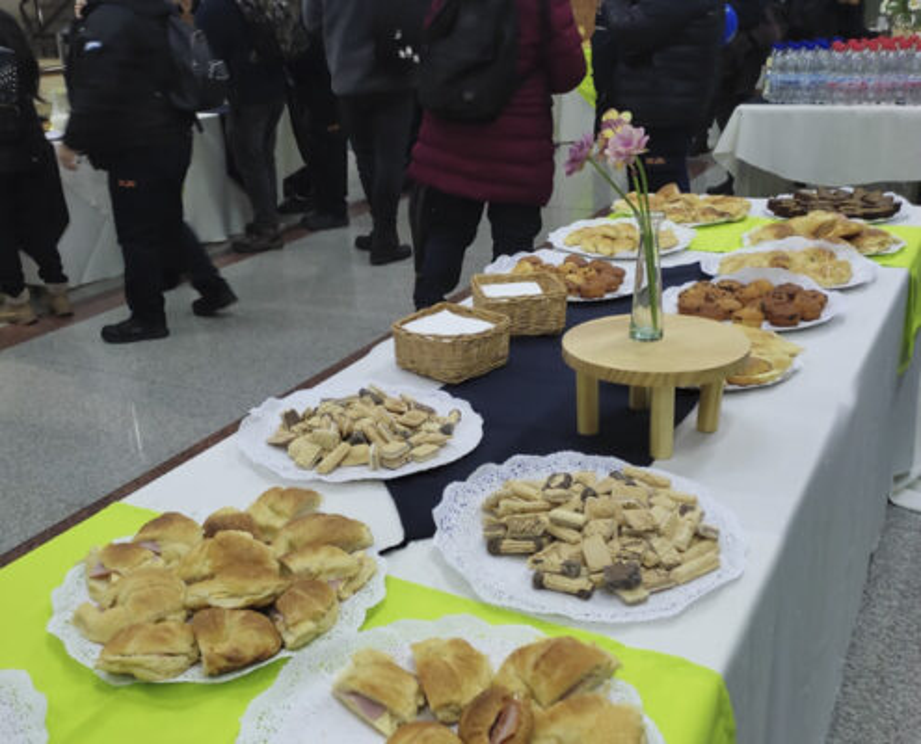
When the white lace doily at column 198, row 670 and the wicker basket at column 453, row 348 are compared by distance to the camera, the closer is the white lace doily.
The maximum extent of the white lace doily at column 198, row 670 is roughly 1.2 ft.
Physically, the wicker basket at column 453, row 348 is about 0.5 ft in length.
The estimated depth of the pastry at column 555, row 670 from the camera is 4.6 ft.
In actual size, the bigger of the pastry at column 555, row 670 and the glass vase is the glass vase.
